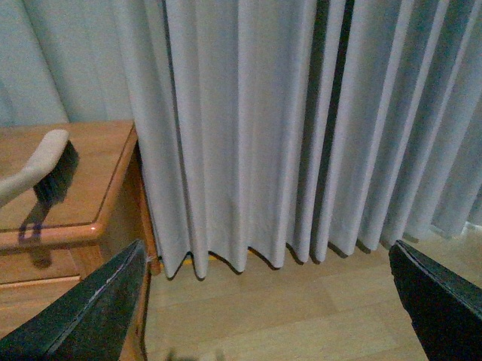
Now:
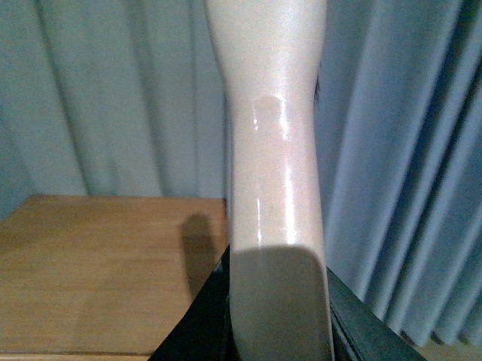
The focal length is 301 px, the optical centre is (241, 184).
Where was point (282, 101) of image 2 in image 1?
out of view
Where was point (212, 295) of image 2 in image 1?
on the gripper
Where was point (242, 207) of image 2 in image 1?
moved
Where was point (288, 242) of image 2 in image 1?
moved
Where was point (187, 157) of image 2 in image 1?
[109, 61]
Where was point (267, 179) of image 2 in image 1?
out of view
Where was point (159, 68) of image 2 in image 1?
out of view
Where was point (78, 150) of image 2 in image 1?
out of view
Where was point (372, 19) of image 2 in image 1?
out of view
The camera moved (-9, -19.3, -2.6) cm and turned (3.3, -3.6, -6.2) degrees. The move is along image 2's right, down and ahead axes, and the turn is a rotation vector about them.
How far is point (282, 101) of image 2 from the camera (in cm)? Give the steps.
In image 1: out of view, so can't triangulate
Depth by eye: about 7.9 cm
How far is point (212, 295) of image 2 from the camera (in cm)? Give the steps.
In image 1: it moves with the camera, so can't triangulate
Depth by eye: about 7.3 cm
